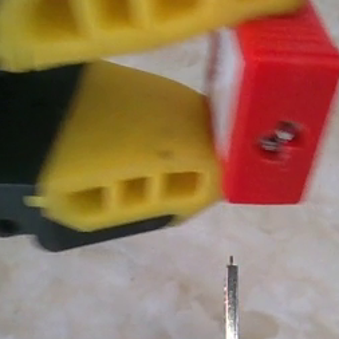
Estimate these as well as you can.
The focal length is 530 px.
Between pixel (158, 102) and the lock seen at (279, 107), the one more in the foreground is the lock seen at (279, 107).
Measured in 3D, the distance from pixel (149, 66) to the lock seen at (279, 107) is 40.8cm.
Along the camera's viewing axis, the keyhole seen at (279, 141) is 11.3cm out.
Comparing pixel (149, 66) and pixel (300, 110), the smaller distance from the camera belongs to pixel (300, 110).
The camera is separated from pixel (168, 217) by 14.6cm.
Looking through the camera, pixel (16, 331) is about 34.5cm away.
